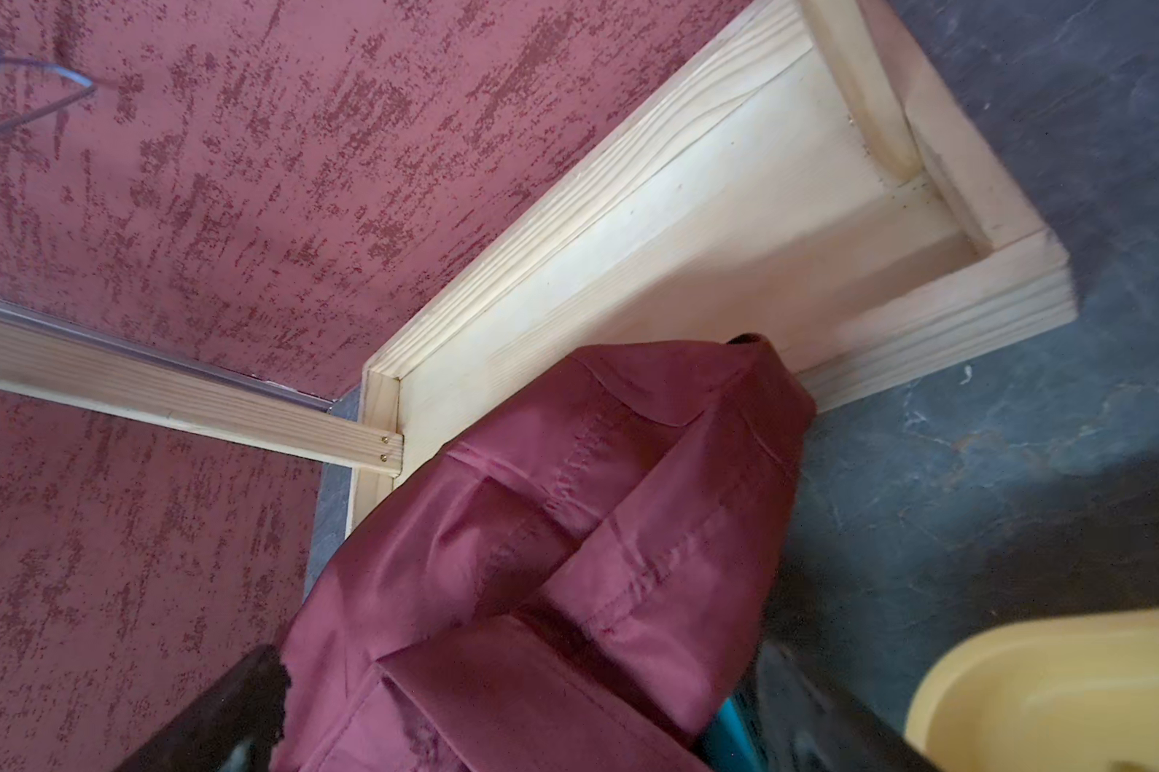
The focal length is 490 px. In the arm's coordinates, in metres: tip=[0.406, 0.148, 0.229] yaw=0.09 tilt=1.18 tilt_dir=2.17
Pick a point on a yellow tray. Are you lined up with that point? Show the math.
Yellow tray: at (1056, 709)
Going straight down, the gripper lands at: (883, 675)
Error right in the picture ≈ 0.052 m
Error up in the picture ≈ -0.010 m
Picture right, in the arm's axes = (cos(yaw), sin(yaw)) = (cos(0.09), sin(0.09)) = (0.996, 0.090)
Picture up, in the arm's axes = (-sin(yaw), cos(yaw)) = (-0.090, 0.996)
Move = error right · picture right + error up · picture up = 0.052 · (0.996, 0.090) + (-0.010) · (-0.090, 0.996) = (0.053, -0.005) m
New position = tip + move = (0.406, 0.148) + (0.053, -0.005) = (0.459, 0.143) m
Distance to move = √(0.053² + (-0.005)²) = 0.053 m
Lined up (within 0.02 m)? 0.053 ≥ 0.02, so no
